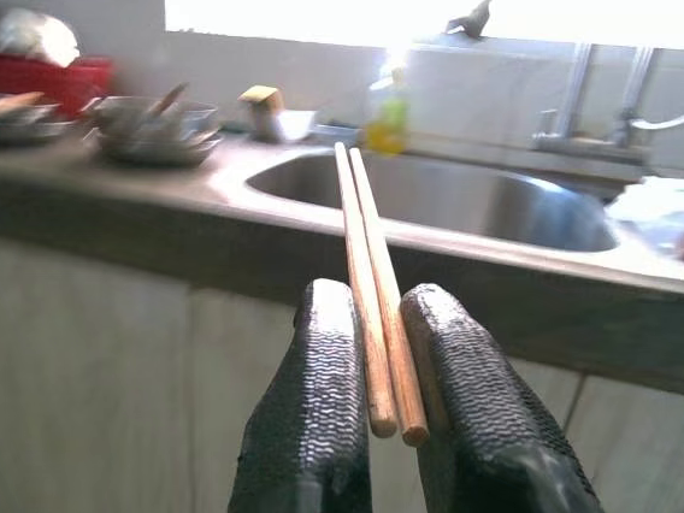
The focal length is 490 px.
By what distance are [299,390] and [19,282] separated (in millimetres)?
646

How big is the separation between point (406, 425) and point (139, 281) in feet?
1.674

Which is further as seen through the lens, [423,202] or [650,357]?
[423,202]

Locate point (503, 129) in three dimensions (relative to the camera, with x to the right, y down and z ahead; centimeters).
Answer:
(29.0, -22.7, 88.2)

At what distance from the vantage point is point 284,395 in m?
0.065

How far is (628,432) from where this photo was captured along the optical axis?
0.432m

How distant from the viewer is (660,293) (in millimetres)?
376

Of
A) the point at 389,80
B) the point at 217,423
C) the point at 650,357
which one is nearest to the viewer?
the point at 650,357

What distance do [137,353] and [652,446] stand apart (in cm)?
53.2

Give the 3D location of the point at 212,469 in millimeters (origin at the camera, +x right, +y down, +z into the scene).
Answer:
(-161, 265, 606)

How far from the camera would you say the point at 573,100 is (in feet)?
2.448

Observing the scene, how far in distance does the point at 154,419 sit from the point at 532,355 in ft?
1.482

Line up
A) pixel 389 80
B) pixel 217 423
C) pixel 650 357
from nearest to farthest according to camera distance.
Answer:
pixel 650 357
pixel 217 423
pixel 389 80

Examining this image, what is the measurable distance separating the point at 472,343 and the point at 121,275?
527 millimetres

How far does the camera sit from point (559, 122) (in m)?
0.764

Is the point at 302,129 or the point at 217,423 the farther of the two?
the point at 302,129

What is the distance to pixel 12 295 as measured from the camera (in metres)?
0.596

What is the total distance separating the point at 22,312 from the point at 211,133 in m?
0.325

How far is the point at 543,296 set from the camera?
400 millimetres

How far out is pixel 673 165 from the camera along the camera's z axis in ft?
2.731

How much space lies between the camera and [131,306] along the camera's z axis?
0.545 metres

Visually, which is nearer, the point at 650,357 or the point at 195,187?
the point at 650,357

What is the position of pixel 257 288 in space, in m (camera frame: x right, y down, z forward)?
(-0.082, 0.031, 0.476)
